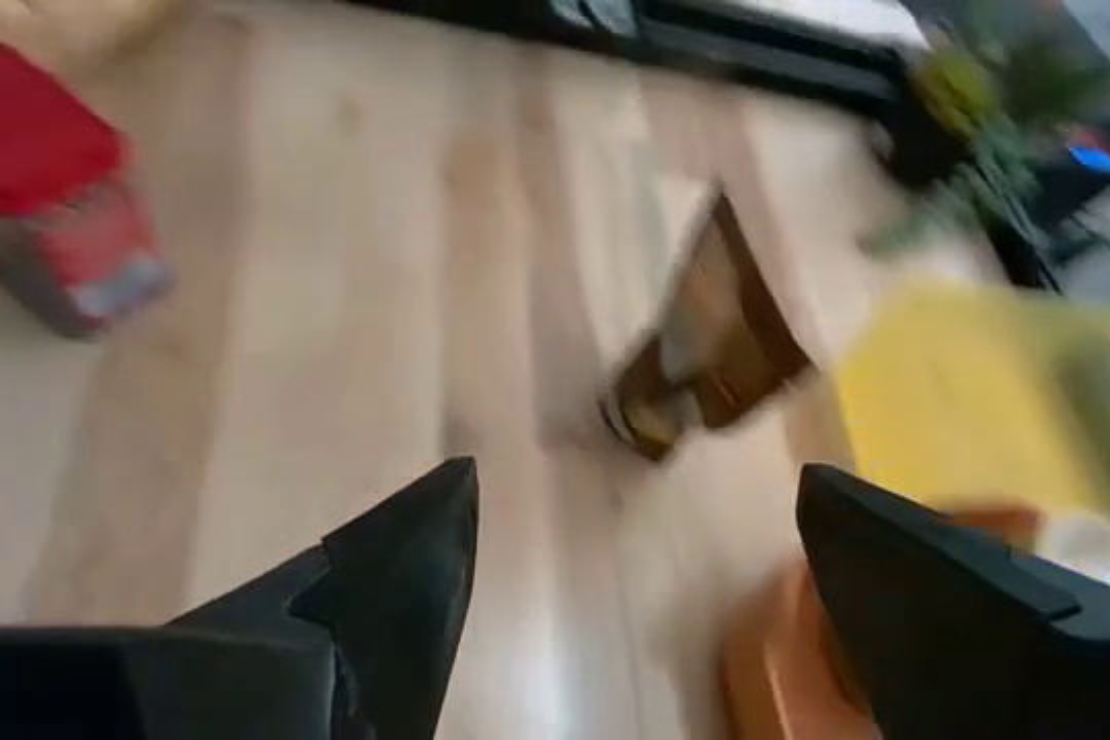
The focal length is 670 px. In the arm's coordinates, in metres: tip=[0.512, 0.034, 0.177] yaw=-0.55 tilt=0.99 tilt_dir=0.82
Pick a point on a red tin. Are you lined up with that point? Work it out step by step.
Red tin: pixel (42, 175)
Spot straight below the gripper: (477, 675)
Offset right in the image ≈ -0.161 m
Offset up in the image ≈ 0.119 m
Image right, in the arm's axes = (cos(yaw), sin(yaw)) = (cos(-0.55), sin(-0.55)) = (0.853, -0.523)
Image up, in the arm's axes = (-sin(yaw), cos(yaw)) = (0.523, 0.853)
Move = offset right * image right + offset up * image up = -0.161 * (0.853, -0.523) + 0.119 * (0.523, 0.853) = (-0.075, 0.186) m
Goal = tip + move = (0.512, 0.034) + (-0.075, 0.186) = (0.437, 0.220) m
Distance to move = sqrt((-0.075)^2 + 0.186^2) = 0.201 m
Lined up (within 0.02 m)? 0.201 >= 0.02, so no
